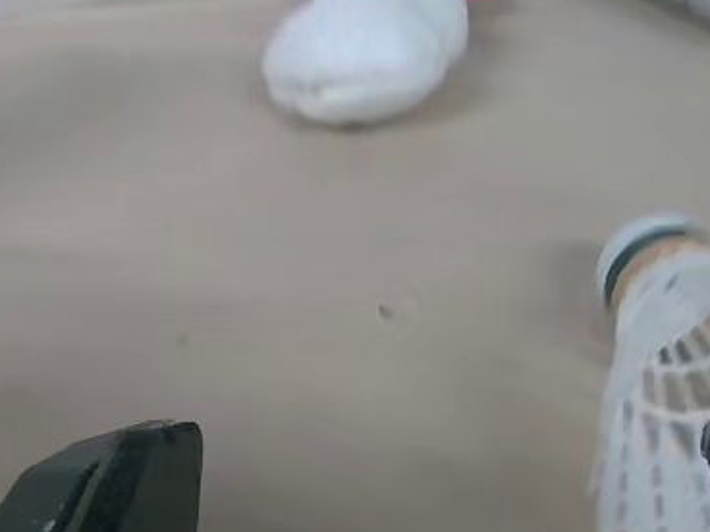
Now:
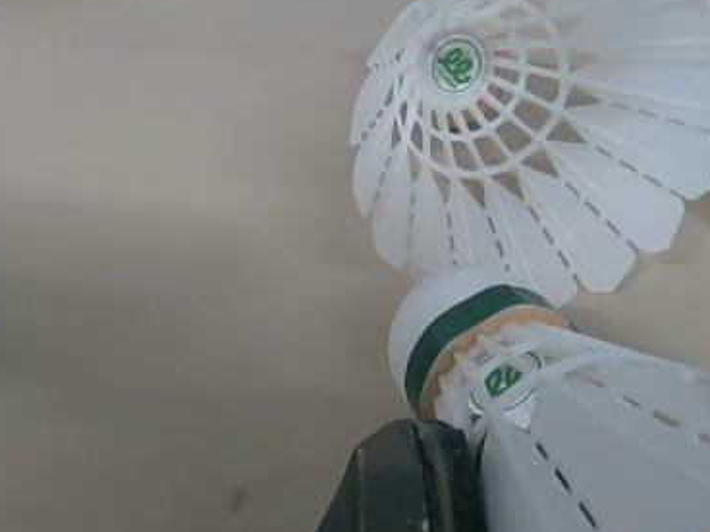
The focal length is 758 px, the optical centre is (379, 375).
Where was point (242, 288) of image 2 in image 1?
out of view
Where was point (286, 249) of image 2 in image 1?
out of view
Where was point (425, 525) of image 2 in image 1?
on the gripper
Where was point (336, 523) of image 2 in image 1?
on the gripper
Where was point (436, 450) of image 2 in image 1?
on the gripper
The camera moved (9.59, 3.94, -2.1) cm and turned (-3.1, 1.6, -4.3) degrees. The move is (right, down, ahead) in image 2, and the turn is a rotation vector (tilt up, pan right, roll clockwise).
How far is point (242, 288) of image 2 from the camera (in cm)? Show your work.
Same point in image 1: out of view, so can't triangulate
Estimated depth ≈ 16.4 cm
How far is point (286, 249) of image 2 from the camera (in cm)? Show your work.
Same point in image 1: out of view, so can't triangulate
Estimated depth ≈ 17.2 cm
